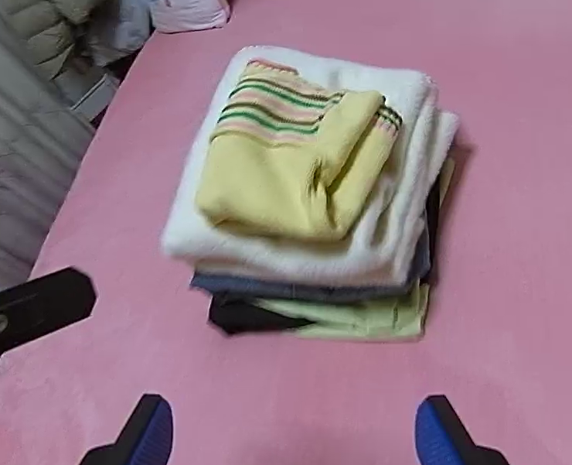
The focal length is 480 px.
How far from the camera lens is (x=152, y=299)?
0.716 metres

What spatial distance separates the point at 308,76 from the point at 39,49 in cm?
150.0

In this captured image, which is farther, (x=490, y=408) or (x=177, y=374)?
(x=177, y=374)

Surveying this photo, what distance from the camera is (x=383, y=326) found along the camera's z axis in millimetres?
483

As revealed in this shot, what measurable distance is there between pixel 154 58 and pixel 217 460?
3.910ft

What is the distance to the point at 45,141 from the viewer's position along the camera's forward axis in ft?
6.184

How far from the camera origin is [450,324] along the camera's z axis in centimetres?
46.1

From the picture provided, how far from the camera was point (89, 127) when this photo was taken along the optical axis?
207.0 cm

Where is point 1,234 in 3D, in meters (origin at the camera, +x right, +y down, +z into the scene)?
(-1.169, -0.020, 1.698)

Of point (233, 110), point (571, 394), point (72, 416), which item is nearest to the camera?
point (571, 394)

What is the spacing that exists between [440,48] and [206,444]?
0.683m

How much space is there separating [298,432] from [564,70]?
0.594 metres

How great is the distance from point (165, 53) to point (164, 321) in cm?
92.1

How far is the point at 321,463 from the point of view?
0.435 meters

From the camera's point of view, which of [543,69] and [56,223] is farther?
[56,223]

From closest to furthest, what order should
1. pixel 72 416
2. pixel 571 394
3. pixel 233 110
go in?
pixel 571 394 < pixel 233 110 < pixel 72 416

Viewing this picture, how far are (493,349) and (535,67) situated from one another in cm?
42.4

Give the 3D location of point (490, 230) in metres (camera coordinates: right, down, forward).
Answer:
(0.227, -0.006, 0.494)

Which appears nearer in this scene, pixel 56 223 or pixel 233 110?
pixel 233 110

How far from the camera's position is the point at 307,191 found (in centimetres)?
40.6

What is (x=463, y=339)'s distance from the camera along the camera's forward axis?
0.443 meters

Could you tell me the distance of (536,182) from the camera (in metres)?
0.494

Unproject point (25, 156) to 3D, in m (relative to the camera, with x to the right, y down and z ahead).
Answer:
(-1.113, -0.348, 1.797)
